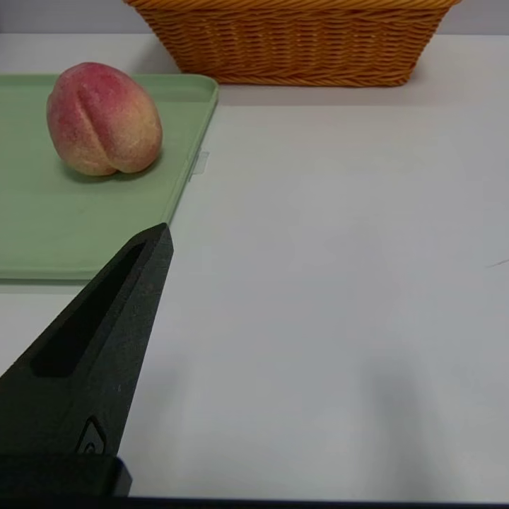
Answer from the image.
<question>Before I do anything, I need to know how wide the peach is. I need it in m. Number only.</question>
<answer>0.070</answer>
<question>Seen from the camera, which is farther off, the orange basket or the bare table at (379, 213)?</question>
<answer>orange basket</answer>
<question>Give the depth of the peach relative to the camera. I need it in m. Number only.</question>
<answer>0.287</answer>
